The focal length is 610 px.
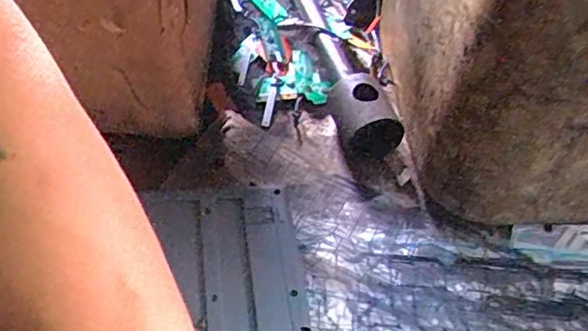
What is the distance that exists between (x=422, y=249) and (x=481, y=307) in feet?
0.225

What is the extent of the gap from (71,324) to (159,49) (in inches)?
11.90

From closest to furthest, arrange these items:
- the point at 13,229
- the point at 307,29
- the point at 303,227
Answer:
1. the point at 13,229
2. the point at 303,227
3. the point at 307,29

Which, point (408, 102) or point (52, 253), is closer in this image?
point (52, 253)

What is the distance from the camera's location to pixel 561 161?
0.455 m

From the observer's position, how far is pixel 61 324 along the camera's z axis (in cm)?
23.8

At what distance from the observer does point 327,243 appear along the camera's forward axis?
1.739 ft

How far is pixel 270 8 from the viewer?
0.730 m

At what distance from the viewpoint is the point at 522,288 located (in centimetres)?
50.5

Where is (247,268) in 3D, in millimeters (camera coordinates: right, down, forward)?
(-37, 83, 487)

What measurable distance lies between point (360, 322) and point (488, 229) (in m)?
0.147

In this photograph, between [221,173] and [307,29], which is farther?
[307,29]

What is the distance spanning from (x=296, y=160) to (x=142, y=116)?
0.151 meters

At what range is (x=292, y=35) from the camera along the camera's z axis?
0.685 metres

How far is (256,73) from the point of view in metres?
0.660

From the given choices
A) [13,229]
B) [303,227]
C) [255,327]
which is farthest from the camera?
[303,227]

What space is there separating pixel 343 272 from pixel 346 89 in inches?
7.01

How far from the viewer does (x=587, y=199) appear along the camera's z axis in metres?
0.501

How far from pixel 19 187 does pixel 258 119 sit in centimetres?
41.4

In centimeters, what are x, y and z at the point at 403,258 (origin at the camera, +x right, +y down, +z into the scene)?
(9.5, 8.1, 52.4)

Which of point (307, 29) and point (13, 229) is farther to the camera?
point (307, 29)

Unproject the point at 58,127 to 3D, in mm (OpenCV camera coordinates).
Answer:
(-92, -15, 237)

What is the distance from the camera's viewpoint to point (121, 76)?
1.658 feet
